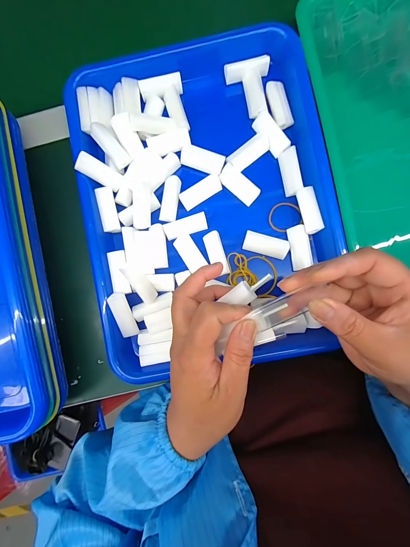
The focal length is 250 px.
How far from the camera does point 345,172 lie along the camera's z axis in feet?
0.85

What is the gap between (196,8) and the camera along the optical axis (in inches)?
29.41

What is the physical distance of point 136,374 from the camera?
0.806 feet

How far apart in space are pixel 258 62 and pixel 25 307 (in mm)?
337

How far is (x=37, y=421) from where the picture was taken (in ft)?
0.68

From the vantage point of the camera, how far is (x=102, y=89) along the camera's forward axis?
0.28 metres

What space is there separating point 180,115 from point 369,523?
0.38m

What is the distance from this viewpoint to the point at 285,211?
27.5cm

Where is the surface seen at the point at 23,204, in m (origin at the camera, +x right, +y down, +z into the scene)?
(-0.179, -0.067, 0.245)

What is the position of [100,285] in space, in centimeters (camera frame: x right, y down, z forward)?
(-10.5, 1.3, 24.7)

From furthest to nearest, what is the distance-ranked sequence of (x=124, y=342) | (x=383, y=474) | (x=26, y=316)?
(x=124, y=342) > (x=26, y=316) > (x=383, y=474)

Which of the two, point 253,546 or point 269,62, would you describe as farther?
point 269,62

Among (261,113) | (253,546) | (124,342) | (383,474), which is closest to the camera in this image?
(253,546)

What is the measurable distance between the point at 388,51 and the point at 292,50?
99 mm

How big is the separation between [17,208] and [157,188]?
0.14 m

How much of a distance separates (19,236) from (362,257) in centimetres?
28.2

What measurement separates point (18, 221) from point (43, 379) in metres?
0.15

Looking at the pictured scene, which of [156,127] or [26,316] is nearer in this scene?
[26,316]

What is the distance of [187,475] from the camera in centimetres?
18.7

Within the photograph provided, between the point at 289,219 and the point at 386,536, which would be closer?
the point at 386,536

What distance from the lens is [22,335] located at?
8.22 inches

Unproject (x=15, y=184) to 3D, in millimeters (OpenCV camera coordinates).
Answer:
(-183, -85, 243)

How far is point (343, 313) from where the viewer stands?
6.51 inches
